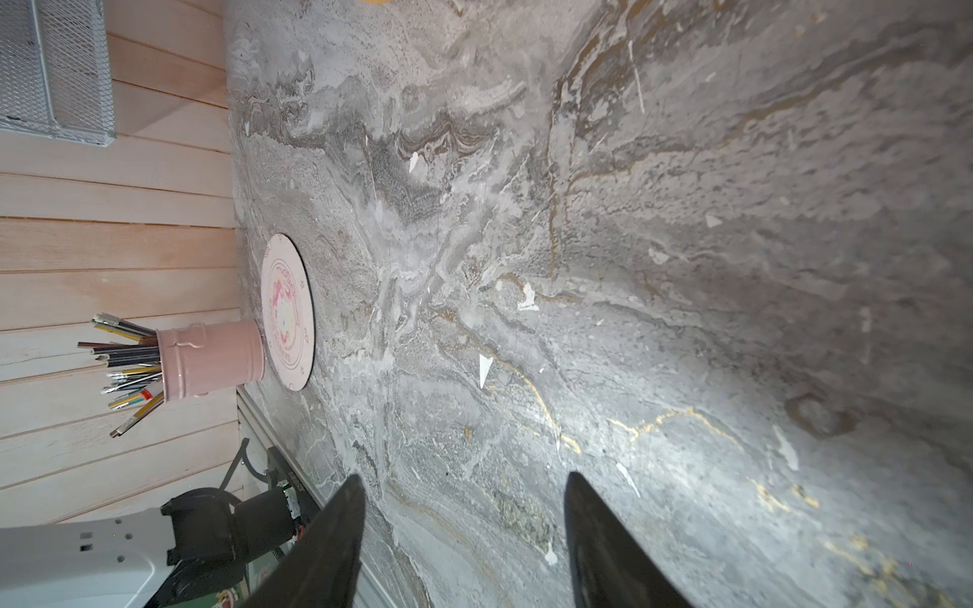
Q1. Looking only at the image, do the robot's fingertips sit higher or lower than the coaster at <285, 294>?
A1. lower

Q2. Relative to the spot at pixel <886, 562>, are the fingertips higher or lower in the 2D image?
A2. higher

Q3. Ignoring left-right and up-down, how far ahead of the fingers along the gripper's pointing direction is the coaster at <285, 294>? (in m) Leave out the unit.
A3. 0.314

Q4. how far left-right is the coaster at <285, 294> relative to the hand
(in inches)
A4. 9.1 left

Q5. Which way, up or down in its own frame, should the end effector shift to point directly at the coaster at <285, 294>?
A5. down

